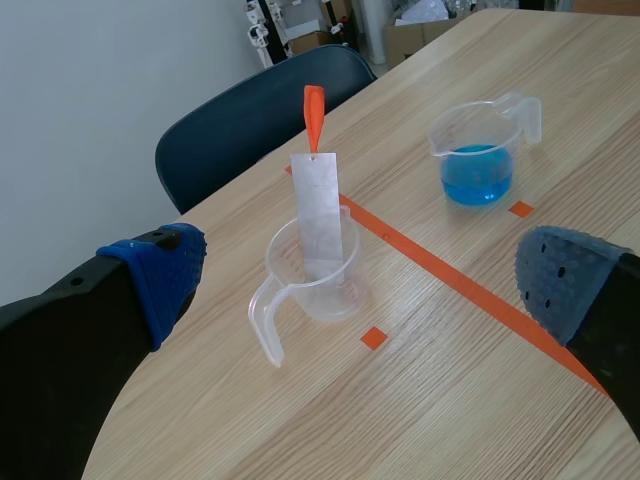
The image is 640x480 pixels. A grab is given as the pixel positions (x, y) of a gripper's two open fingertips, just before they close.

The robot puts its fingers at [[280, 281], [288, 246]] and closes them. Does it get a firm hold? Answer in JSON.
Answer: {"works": false, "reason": "finger_hits_object"}

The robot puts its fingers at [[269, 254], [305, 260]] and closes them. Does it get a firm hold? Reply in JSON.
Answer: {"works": true}

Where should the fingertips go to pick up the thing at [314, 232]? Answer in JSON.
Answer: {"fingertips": [[303, 147], [330, 109]]}

